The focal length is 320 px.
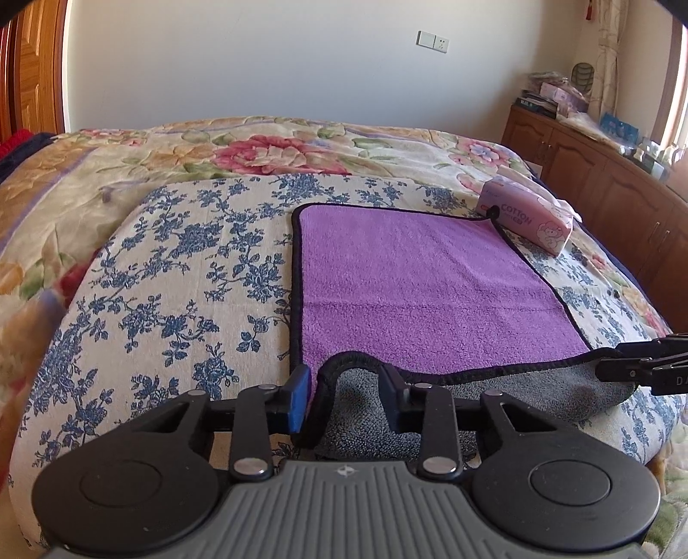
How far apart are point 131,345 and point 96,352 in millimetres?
30

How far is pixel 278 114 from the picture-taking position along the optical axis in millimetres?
1377

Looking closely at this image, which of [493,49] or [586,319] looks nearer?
[586,319]

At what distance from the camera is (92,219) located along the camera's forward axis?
13.14 inches

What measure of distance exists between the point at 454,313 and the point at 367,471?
0.739 ft

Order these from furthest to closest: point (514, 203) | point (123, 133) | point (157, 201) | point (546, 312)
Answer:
point (123, 133), point (514, 203), point (157, 201), point (546, 312)

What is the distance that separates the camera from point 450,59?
127.6 cm

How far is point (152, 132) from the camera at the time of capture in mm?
631

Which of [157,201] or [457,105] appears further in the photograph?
[457,105]

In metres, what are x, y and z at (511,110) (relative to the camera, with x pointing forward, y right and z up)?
(1.481, 0.979, 1.117)

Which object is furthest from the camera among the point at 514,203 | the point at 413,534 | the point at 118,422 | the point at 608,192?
the point at 608,192

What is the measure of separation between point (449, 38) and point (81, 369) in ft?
6.163

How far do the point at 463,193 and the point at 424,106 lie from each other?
4.206 ft

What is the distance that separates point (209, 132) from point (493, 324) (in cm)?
74.9

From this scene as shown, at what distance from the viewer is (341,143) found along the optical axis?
707mm

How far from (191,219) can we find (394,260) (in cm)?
23.3

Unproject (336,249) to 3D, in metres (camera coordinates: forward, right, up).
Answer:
(0.313, -0.010, 0.048)

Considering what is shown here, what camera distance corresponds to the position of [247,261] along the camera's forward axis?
0.930ft

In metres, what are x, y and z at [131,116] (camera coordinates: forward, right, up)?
(1.166, -1.111, 0.937)

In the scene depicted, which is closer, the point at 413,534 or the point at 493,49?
the point at 413,534

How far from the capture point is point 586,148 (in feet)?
3.388

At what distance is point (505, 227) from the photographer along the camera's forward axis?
1.478 feet

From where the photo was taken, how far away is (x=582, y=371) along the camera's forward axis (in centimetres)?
21.9
